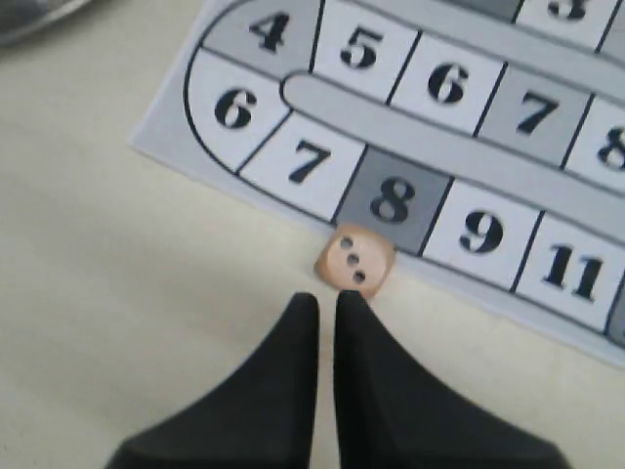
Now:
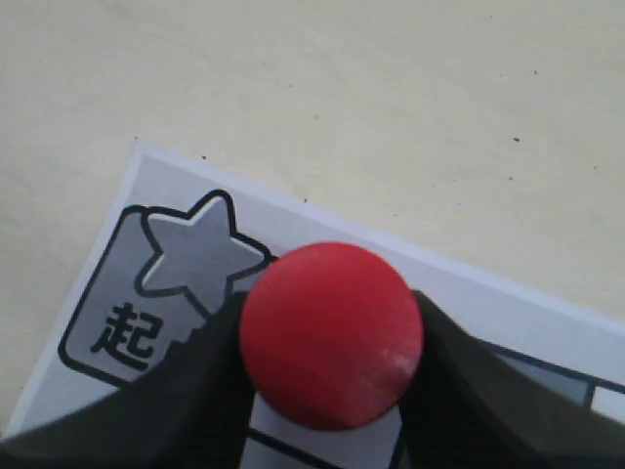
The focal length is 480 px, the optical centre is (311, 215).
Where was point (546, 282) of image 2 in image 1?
out of view
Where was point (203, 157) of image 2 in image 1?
out of view
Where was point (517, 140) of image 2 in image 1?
out of view
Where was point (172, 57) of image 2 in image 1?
out of view
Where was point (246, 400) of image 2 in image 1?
on the gripper
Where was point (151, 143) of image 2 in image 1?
out of view
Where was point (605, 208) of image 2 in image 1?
out of view
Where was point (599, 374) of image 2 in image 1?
out of view
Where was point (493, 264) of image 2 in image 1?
out of view
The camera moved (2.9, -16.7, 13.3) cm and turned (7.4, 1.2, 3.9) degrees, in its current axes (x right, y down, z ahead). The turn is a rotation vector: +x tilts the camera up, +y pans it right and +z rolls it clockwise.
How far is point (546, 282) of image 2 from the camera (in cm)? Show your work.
In image 1: out of view, so can't triangulate
Depth by eye ≈ 14.4 cm
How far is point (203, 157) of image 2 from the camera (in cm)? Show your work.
In image 1: out of view, so can't triangulate
Depth by eye ≈ 15.2 cm
